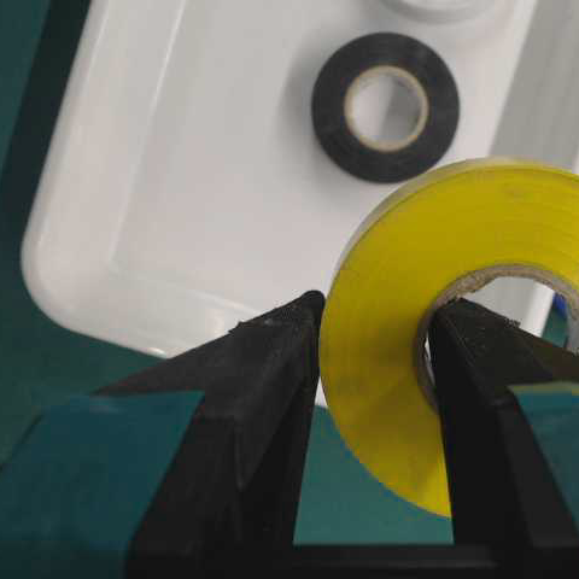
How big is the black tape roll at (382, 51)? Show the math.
Physical span ≈ 6.5 cm
Edge pixels: (386, 33), (386, 181)
Span in the image = 181 − 33 = 148 px
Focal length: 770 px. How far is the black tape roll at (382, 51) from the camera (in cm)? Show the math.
Distance from the camera = focal length × physical span ÷ span in the image = 770 × 6.5 ÷ 148 = 33.8 cm
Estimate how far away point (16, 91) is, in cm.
35.8
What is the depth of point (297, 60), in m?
0.360
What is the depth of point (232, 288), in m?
0.368
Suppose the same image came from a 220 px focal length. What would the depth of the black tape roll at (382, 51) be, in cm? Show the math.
Distance from the camera = focal length × physical span ÷ span in the image = 220 × 6.5 ÷ 148 = 9.7 cm
